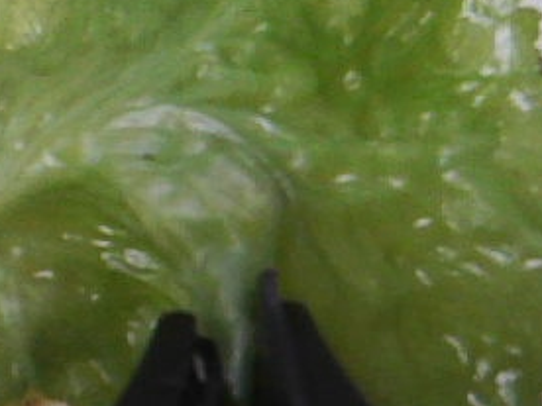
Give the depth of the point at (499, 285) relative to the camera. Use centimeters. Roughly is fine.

About 13 cm

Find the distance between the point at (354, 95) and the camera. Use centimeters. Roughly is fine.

About 14 cm

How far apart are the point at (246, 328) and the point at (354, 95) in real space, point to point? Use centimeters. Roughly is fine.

About 5 cm

